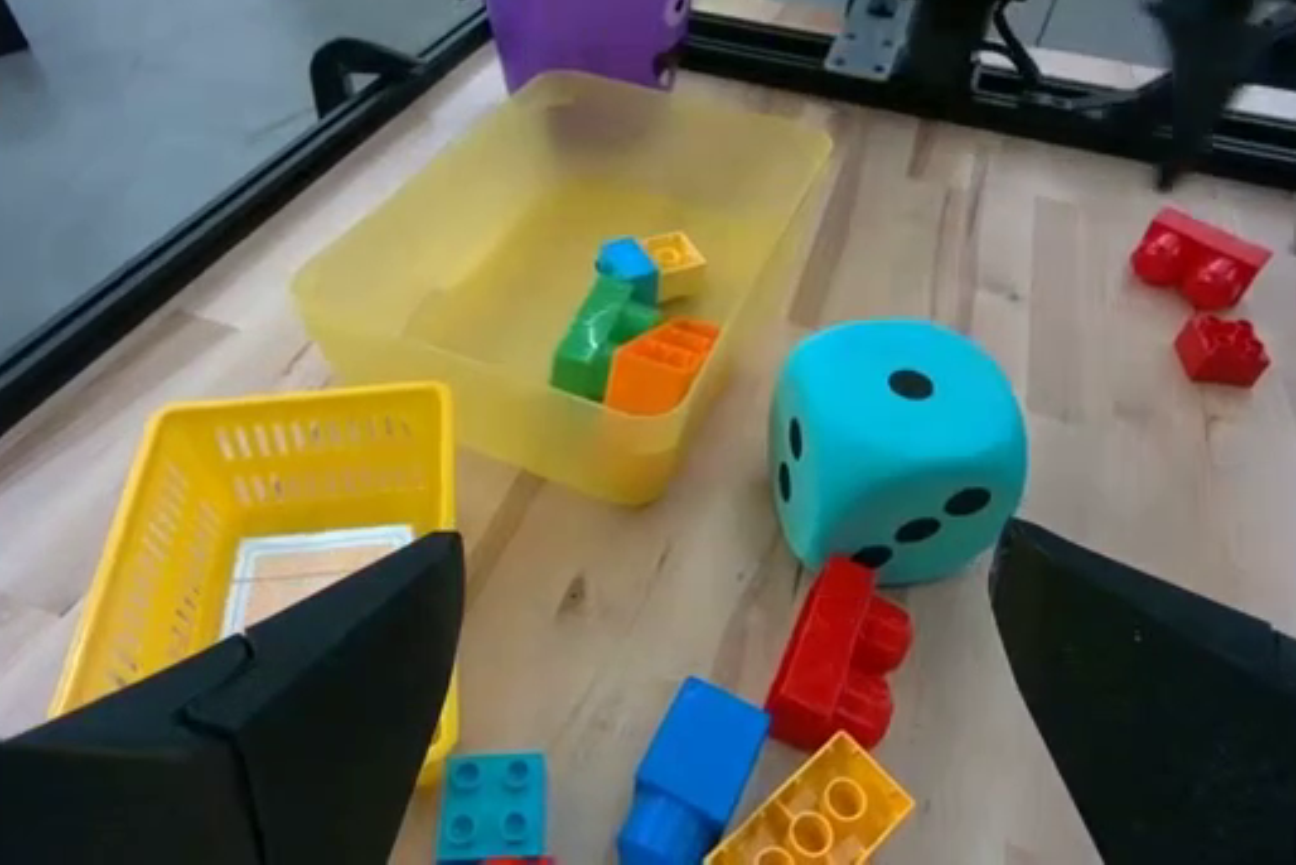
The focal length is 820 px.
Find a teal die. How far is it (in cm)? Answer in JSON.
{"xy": [896, 419], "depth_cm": 29.1}
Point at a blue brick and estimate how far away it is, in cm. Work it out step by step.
Location: (702, 755)
Edges: (640, 762), (735, 803)
Span in pixels = sqrt((735 - 640)^2 + (803 - 762)^2) = 103 px
Real span: about 3.1 cm
Distance = focal length * real span / span in pixels = 820 * 3.1 / 103 = 24.7 cm
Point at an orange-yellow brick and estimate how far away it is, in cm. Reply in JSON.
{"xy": [840, 803], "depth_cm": 25.9}
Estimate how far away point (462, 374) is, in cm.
32.4
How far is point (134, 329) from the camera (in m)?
0.427
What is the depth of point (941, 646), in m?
0.321
